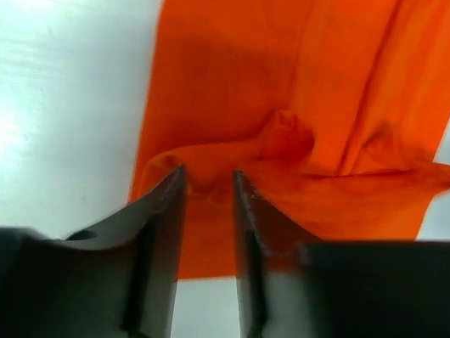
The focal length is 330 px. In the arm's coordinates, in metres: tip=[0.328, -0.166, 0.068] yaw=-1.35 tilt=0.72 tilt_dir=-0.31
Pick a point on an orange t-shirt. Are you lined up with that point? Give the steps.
Orange t-shirt: at (307, 58)
Going straight down, the gripper lands at: (175, 142)
Gap right in the image: about 0.089 m
Gap up in the image: about 0.049 m
Image right, in the arm's axes = (cos(yaw), sin(yaw)) = (cos(-1.35), sin(-1.35)) = (0.219, -0.976)
Image up, in the arm's axes = (-sin(yaw), cos(yaw)) = (0.976, 0.219)
Move = gap right * image right + gap up * image up = 0.089 * (0.219, -0.976) + 0.049 * (0.976, 0.219) = (0.067, -0.076) m
Goal = tip + move = (0.328, -0.166) + (0.067, -0.076) = (0.395, -0.242) m
Distance to move = sqrt(0.067^2 + (-0.076)^2) = 0.101 m
Lined up (within 0.02 m)? 0.101 >= 0.02, so no
